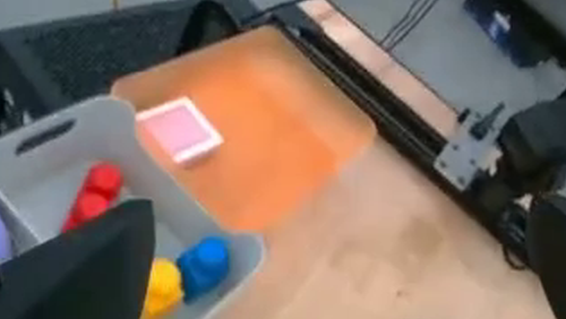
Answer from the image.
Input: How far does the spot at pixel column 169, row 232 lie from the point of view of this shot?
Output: 52.1 cm
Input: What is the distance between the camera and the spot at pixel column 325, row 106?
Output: 70.2 cm
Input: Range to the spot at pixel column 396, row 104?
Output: 79.8 cm
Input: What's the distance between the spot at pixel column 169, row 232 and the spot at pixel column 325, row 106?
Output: 26.8 cm
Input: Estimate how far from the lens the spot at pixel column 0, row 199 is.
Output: 38.9 cm
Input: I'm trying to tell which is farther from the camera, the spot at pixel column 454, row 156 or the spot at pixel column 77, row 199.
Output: The spot at pixel column 454, row 156
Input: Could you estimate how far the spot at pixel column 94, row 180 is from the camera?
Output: 48.3 cm
